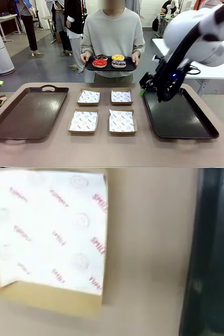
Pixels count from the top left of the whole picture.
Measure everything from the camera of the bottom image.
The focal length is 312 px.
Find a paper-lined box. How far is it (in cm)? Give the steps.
Position in the image: (51, 237)
Opposite edges: (44, 168), (44, 307)
Span in the image = 307 − 168 = 139 px
Physical span ≈ 14.8 cm
Depth = focal length × physical span ÷ span in the image = 312 × 14.8 ÷ 139 = 33.2 cm
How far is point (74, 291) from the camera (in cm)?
34.2
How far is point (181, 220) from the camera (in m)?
0.28
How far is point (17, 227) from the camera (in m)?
0.33
